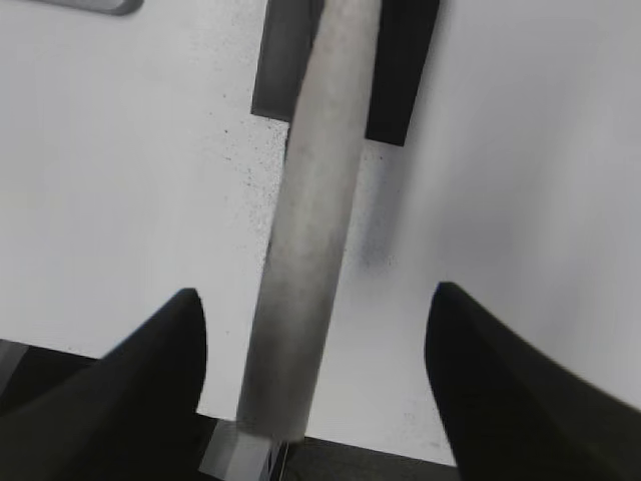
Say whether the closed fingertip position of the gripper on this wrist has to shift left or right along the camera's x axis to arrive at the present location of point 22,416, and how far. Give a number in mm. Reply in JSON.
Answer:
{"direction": "left", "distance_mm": 41}

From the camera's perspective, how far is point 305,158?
0.365 feet

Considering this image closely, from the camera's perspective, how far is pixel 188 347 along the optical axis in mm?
106

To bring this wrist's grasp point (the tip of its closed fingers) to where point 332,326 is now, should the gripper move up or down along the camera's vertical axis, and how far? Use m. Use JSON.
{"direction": "down", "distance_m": 0.034}

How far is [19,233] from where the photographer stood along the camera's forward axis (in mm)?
273

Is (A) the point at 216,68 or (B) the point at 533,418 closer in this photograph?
(B) the point at 533,418

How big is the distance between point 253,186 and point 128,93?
0.077 m

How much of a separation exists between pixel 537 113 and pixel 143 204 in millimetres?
208

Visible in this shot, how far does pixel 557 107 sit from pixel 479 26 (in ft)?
0.182

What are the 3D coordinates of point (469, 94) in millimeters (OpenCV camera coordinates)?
(72, -62, 242)

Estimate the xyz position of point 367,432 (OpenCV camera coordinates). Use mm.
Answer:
(27, 129, 303)

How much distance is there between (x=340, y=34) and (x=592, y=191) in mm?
200

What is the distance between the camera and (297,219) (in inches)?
4.47

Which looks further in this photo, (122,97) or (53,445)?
(122,97)

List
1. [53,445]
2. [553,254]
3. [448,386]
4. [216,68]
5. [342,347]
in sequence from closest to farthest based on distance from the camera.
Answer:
[53,445]
[448,386]
[216,68]
[553,254]
[342,347]

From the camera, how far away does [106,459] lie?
0.221ft

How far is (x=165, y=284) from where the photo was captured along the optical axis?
0.915ft

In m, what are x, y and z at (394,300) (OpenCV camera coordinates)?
(0.040, 0.044, 0.276)

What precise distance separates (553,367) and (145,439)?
6.9cm

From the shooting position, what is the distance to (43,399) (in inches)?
2.91

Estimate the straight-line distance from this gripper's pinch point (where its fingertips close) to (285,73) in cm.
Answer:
15.3

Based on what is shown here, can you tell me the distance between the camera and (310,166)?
0.365ft

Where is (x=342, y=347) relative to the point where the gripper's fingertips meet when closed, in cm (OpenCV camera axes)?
(1.2, 4.7, 16.5)

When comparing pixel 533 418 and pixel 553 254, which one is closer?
pixel 533 418

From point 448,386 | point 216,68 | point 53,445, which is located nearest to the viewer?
point 53,445

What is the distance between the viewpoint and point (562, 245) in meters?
0.262

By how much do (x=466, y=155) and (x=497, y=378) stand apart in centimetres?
18.4
